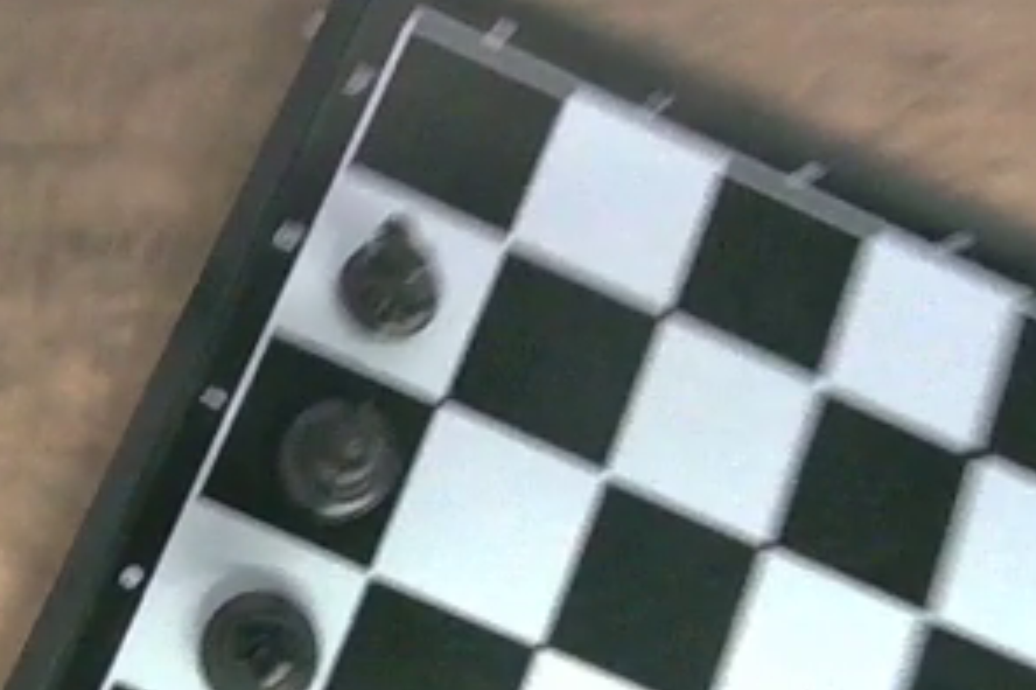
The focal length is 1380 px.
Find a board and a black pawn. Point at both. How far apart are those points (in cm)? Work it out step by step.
Board: at (761, 432), depth: about 24.7 cm
Black pawn: at (390, 281), depth: about 23.7 cm
Gap across the image: about 7.2 cm
Depth gap = 24.7 - 23.7 = 1.0 cm
Total distance = sqrt(gap across the image^2 + depth gap^2) = sqrt(7.2^2 + 1.0^2) = 7.3 cm
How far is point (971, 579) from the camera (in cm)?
24.7
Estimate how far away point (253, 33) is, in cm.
26.5
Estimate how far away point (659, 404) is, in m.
0.245
